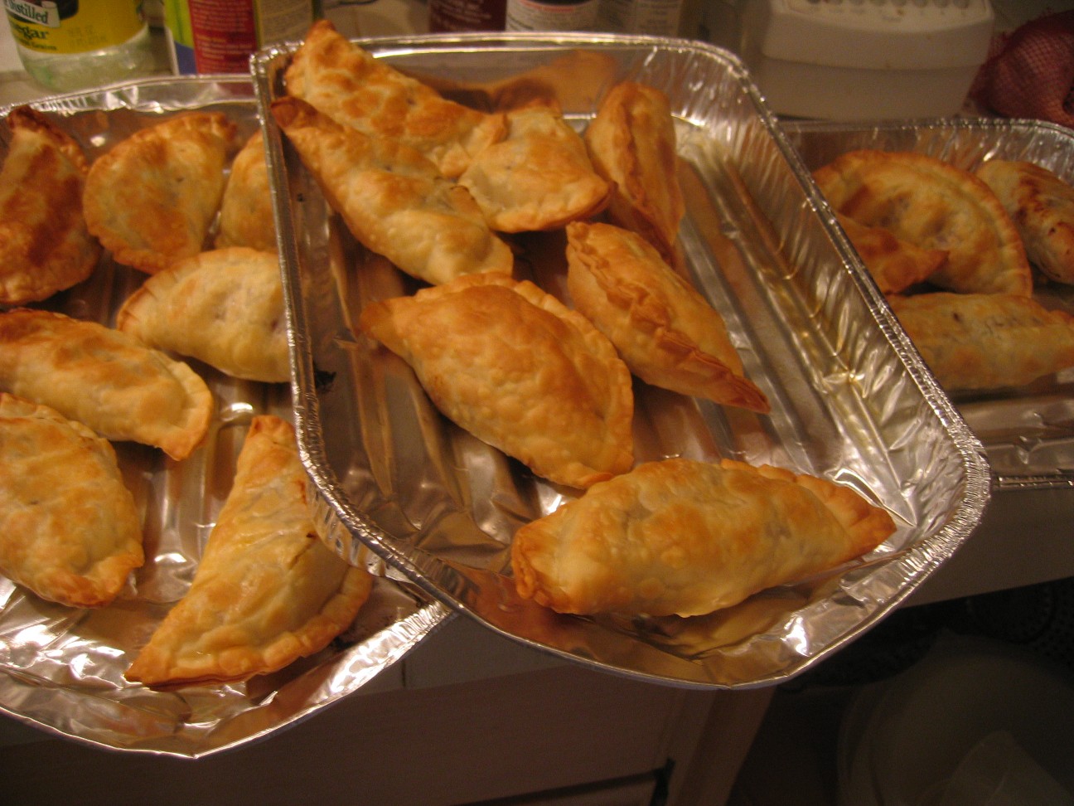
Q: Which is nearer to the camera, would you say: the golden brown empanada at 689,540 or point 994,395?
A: the golden brown empanada at 689,540
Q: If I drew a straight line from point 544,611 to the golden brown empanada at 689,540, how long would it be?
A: 2.3 in
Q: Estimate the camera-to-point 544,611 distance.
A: 16.5 in
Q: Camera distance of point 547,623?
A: 16.4 in
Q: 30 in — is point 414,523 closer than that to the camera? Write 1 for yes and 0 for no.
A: 1
